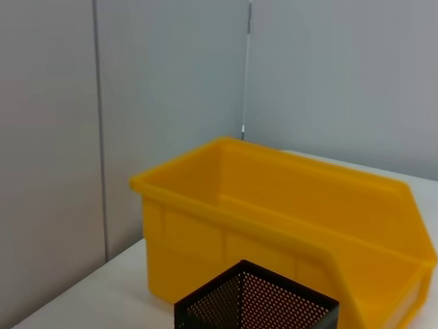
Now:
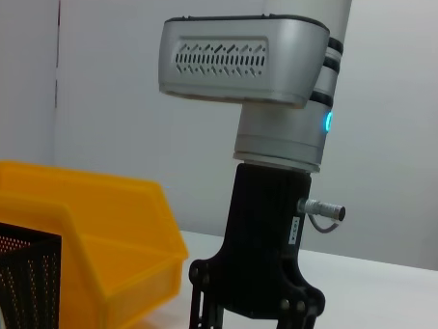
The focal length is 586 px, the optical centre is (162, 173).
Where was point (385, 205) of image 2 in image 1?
out of view
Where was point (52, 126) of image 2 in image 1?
[245, 55]
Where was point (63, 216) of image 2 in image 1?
[326, 258]
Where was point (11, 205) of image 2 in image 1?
[265, 234]
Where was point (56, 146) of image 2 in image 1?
[248, 75]
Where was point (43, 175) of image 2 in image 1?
[270, 159]
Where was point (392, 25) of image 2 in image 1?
out of view
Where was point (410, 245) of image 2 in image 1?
out of view
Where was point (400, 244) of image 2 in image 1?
out of view
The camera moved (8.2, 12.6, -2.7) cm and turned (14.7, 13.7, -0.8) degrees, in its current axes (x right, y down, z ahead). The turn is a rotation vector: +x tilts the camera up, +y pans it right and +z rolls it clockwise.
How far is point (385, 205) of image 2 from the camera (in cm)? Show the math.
Same point in image 1: out of view, so can't triangulate
Depth: about 246.8 cm
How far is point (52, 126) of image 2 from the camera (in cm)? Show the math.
Same point in image 1: (245, 55)
Lens distortion: small
Corrected for the turn = (245, 55) rotated by (-14.7, -13.7, 0.8) degrees = (104, 208)
Shift in y = 208 - 126 = 82 px
Pixels from centre = 208 - 173 = 35 px
Depth = (focal length * move down - pixels from centre * move ahead) / shift = (586 * 12.6 - 35 * (-2.7)) / 82 = (7383.6 - (-94.5)) / 82 = 7478.1 / 82 = 91.2 cm
